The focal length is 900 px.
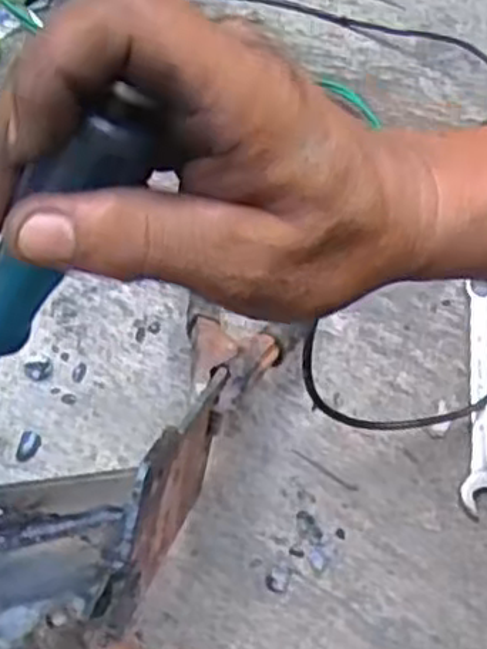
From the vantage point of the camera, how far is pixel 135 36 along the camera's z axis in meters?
0.194

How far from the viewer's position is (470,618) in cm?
51.6

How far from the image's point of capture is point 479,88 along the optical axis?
0.697 metres

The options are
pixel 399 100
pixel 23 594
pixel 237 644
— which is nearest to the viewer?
pixel 23 594

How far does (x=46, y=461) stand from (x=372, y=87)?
1.256 ft

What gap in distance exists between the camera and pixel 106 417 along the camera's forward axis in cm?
58.3

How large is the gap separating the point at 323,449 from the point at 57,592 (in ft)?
0.673

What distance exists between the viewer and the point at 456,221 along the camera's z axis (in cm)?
26.8

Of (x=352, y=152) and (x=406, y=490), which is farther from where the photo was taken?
(x=406, y=490)

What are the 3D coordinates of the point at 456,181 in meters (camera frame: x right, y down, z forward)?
(0.066, -0.044, 0.274)

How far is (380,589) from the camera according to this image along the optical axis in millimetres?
526

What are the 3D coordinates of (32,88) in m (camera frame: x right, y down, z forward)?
(-0.047, -0.053, 0.200)

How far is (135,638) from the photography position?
524mm

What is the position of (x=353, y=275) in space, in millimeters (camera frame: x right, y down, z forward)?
(31, -14, 251)

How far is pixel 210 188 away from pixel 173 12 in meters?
0.047

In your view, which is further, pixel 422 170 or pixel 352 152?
pixel 422 170

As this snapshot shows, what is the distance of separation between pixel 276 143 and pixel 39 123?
0.184 ft

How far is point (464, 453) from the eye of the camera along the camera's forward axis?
56.2 centimetres

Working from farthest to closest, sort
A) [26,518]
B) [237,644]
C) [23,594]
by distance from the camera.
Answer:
[237,644], [26,518], [23,594]

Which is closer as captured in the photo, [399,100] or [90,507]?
[90,507]

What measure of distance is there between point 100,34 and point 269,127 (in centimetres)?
4.6

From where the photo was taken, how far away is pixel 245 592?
529 mm

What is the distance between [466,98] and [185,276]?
20.94 inches
